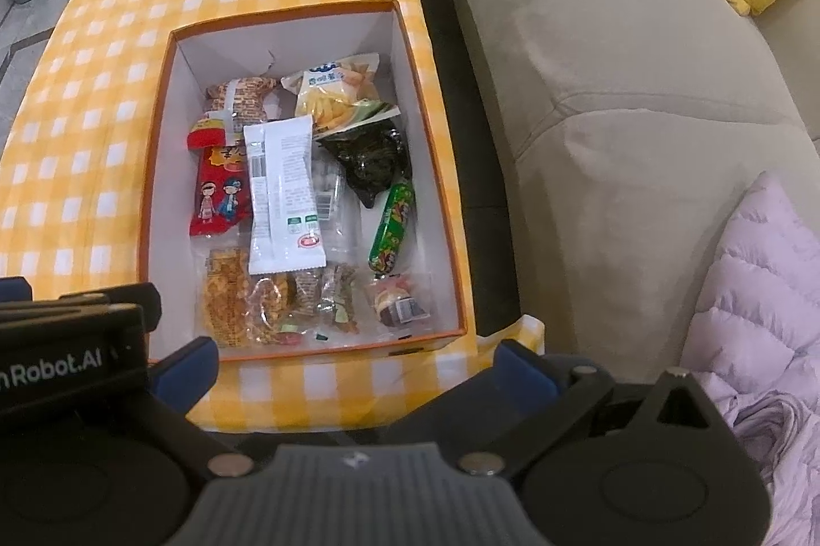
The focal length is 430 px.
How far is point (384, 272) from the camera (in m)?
0.363
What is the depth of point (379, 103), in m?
0.372
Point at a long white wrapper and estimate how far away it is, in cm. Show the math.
Pixel: (284, 194)
Opposite edges: (251, 198), (314, 192)
Size in the image = √((314 - 251)² + (198 - 192)²) = 63 px
Actual size ≈ 5.5 cm
Depth = focal length · actual size / size in the image = 430 · 5.5 / 63 = 37.5 cm
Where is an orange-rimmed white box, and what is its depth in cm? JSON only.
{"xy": [150, 199], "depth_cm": 29.3}
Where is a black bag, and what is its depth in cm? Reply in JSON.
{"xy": [372, 157], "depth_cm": 38.7}
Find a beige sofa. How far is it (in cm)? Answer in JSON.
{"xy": [592, 40], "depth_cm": 50.2}
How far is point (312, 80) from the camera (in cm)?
37.6
